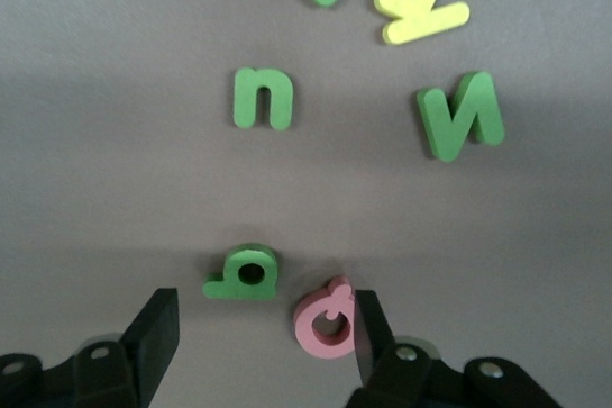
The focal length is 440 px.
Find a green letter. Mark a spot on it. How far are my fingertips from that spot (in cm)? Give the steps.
Where the fingertips would meet: pixel (264, 324), depth ≈ 16.4 cm
Green letter: pixel (474, 105), depth ≈ 17.8 cm
Ahead = object depth − fingertip depth = 17.8 − 16.4 = 1.4 cm
Right of the fingertips ≈ 8.5 cm
Down from the fingertips ≈ -8.5 cm
Straight-line distance = √(ahead² + right² + down²) = √(1.4² + 8.5² + (-8.5)²) = 12.1 cm
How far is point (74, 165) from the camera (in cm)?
18.2
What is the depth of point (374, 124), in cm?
18.6
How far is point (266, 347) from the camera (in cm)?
20.8
